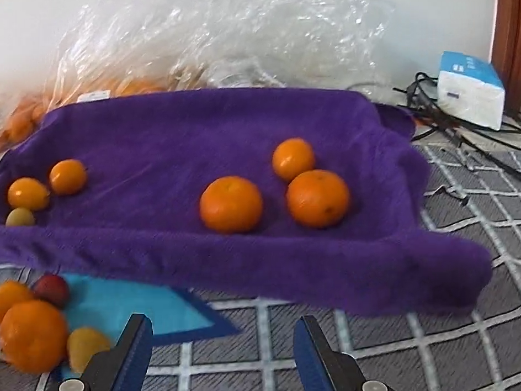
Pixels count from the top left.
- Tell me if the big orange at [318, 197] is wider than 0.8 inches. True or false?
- true
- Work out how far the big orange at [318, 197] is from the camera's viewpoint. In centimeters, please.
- 20.3 centimeters
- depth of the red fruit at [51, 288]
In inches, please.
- 7.6 inches
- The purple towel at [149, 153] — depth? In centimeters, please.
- 30.9 centimeters
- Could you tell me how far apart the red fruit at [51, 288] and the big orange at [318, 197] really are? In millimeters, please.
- 176 millimeters
